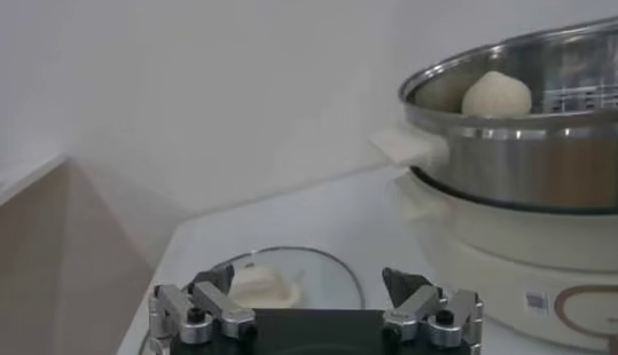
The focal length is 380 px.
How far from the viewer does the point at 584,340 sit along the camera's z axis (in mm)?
309

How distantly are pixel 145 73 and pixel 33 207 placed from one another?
37.0 cm

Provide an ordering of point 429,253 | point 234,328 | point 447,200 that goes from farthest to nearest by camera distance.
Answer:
point 429,253
point 447,200
point 234,328

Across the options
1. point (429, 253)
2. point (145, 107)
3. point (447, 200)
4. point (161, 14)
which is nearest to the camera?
point (447, 200)

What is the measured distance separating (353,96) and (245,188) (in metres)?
0.270

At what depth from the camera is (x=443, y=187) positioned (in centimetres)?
33.7

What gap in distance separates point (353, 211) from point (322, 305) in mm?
215

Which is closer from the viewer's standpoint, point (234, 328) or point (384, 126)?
point (234, 328)

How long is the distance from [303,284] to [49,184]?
0.564 meters

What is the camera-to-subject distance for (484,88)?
452mm

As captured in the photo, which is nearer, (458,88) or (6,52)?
(458,88)

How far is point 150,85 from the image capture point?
0.660 m

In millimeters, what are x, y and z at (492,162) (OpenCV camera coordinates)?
(135, -11, 284)

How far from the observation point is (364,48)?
25.76 inches

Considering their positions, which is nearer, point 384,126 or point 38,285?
point 384,126

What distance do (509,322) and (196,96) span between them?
574mm

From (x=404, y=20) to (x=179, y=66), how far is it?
1.277ft

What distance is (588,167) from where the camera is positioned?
248 mm

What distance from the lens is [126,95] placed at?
2.179ft

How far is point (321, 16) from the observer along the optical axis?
63.1cm

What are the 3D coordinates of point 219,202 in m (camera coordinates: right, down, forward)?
(-0.180, 0.050, 0.754)

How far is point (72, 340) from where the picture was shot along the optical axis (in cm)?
86.9

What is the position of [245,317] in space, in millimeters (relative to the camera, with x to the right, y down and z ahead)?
(-25, 56, 148)
